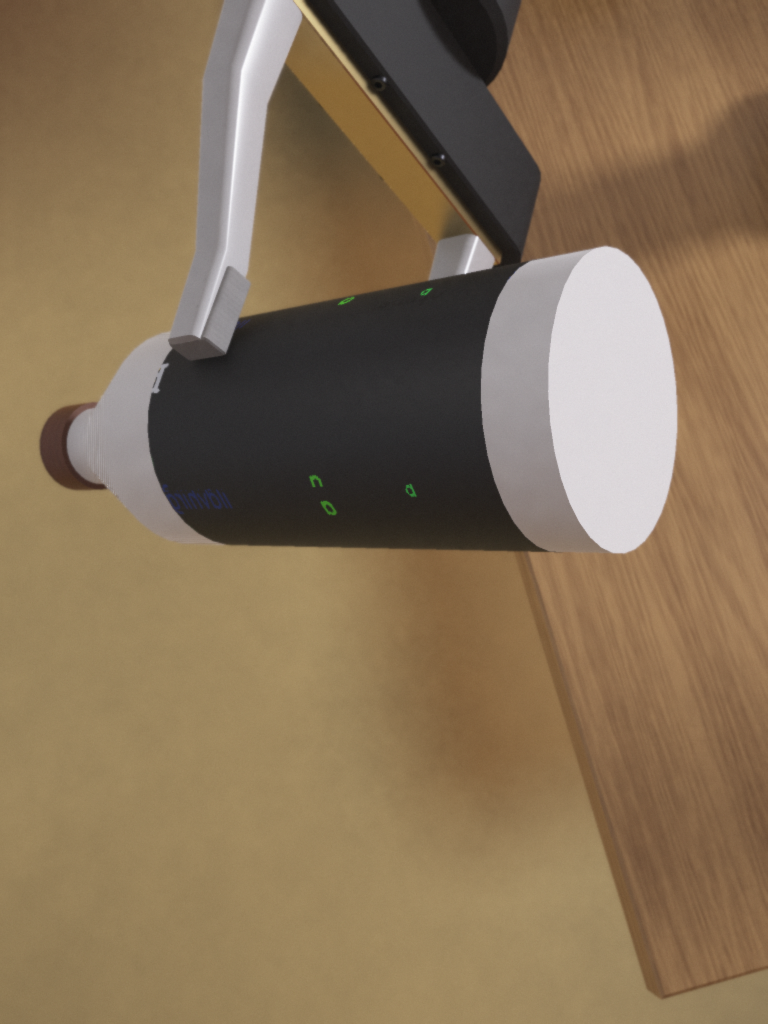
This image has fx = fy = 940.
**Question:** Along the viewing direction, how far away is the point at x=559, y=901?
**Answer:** 1299 mm

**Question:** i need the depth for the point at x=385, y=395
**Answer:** 202 mm

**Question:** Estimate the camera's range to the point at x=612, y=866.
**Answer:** 493 mm

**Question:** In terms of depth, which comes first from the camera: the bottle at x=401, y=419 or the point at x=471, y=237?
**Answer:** The bottle at x=401, y=419

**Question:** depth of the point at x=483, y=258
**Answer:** 333 mm

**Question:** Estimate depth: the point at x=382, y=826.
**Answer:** 1328 mm

